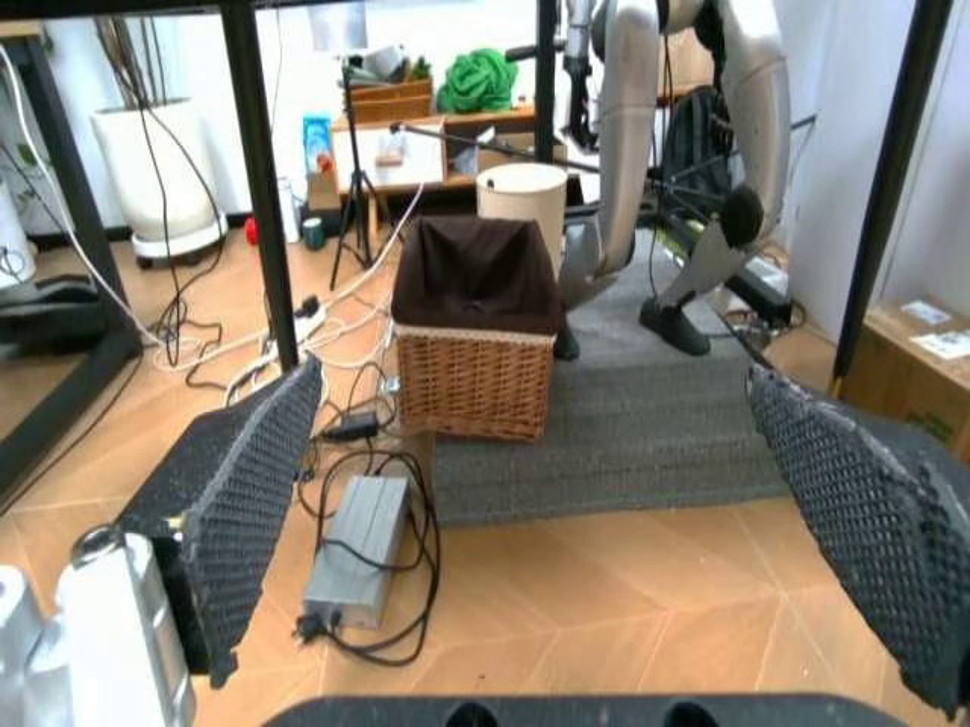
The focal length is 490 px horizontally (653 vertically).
1. How long is the wicker basket in reality?
Somewhere around 0.285 m.
2. The wicker basket — depth?
Depth: 0.959 m.
